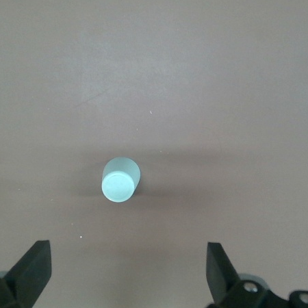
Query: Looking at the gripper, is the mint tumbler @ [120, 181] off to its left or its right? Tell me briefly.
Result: Compared with the jaws, the mint tumbler @ [120, 181] is off to the left.
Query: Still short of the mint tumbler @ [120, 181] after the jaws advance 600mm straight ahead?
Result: No.
